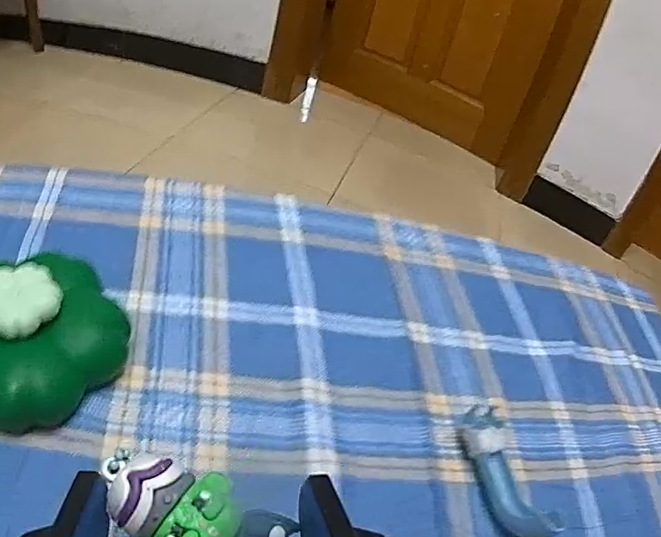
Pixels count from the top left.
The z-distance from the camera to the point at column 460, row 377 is 28.1 cm.
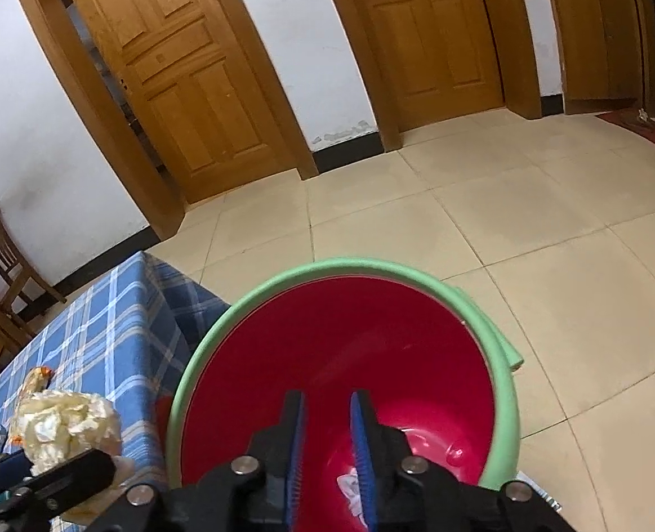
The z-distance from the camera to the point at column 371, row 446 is 8.2 cm.
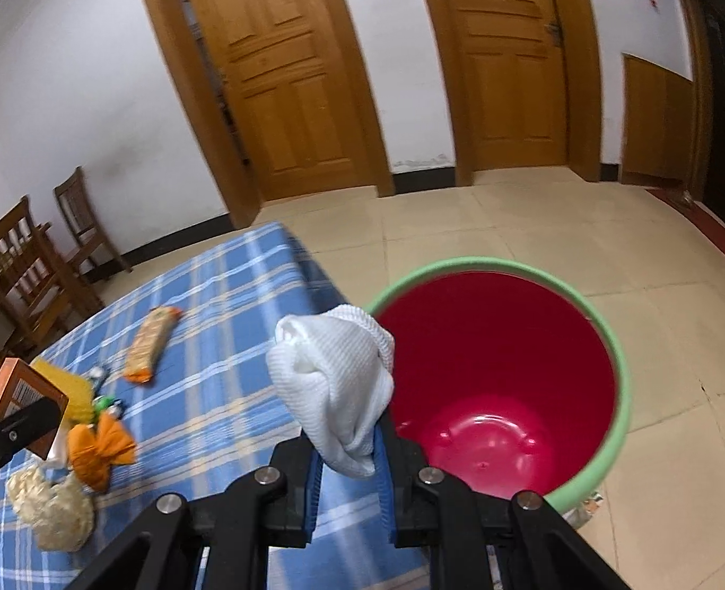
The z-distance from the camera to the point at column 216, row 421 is 20.8 cm.
